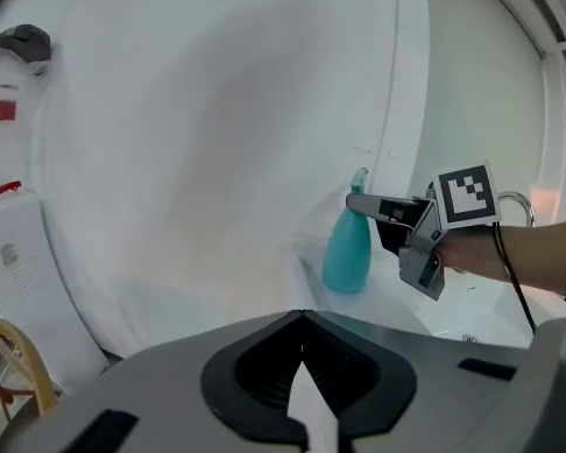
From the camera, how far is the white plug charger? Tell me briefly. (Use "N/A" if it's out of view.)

N/A

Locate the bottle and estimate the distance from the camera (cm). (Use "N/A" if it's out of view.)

column 346, row 253, 25.9 centimetres

